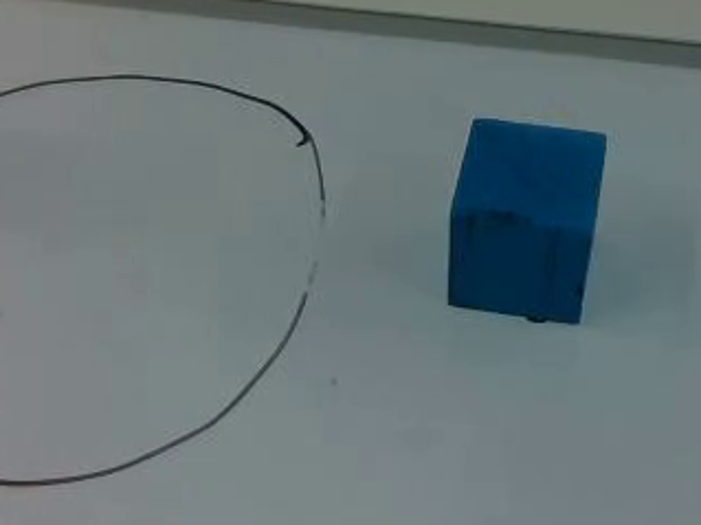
[INFO] camera depth of the blue cube at pixel (526, 218): 45 cm
[INFO] camera depth of the spot at pixel (225, 266): 52 cm
[INFO] camera depth of the spot at pixel (143, 183): 55 cm
[INFO] camera depth of the spot at pixel (71, 429): 47 cm
